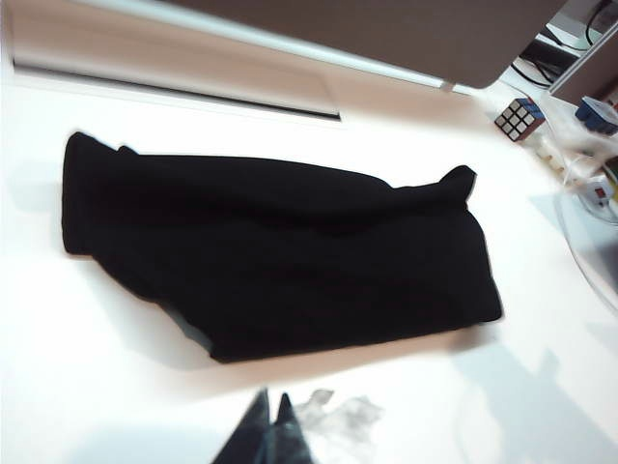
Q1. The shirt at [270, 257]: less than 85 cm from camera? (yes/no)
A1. Yes

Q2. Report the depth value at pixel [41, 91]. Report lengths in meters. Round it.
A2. The depth is 0.40 m.

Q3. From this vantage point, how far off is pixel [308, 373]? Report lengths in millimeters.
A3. About 356 mm from the camera.

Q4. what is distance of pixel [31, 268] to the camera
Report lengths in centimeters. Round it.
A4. It's roughly 31 cm from the lens.

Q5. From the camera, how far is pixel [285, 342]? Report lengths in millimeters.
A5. 348 mm from the camera.

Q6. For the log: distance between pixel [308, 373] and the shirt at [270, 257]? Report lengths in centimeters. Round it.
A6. Best guess: 10 cm.

